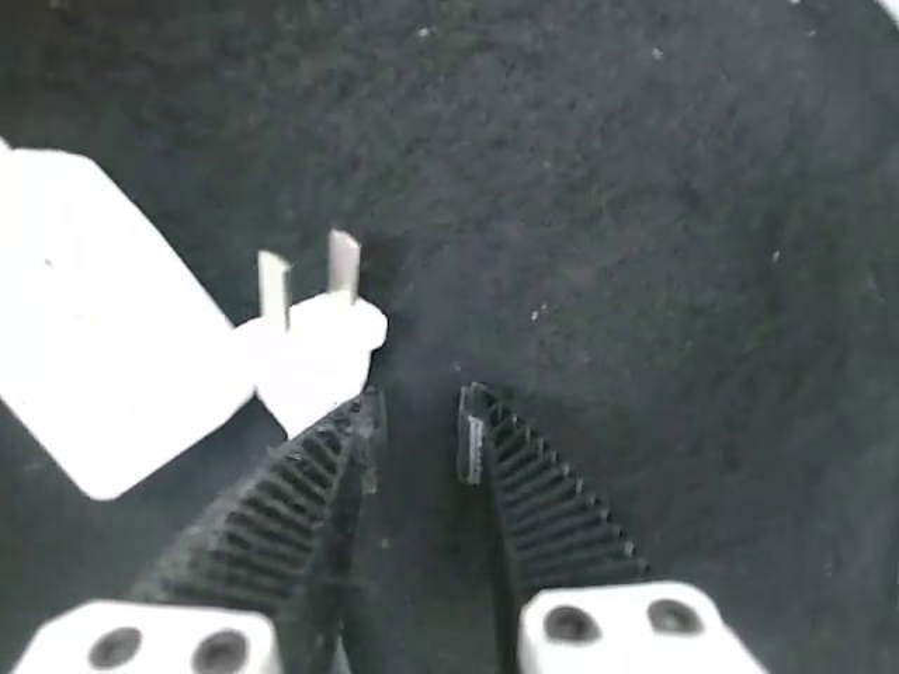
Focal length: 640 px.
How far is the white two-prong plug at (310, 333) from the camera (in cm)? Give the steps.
Actual size ~ 2.5 cm
Edge pixels: (249, 353), (381, 312)
Apparent size = sqrt((381 - 249)**2 + (353 - 312)**2) = 138 px
Depth = focal length * actual size / apparent size = 640 * 2.5 / 138 = 11.6 cm
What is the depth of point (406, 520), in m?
0.132
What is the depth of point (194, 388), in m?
0.113
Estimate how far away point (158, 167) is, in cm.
10.8
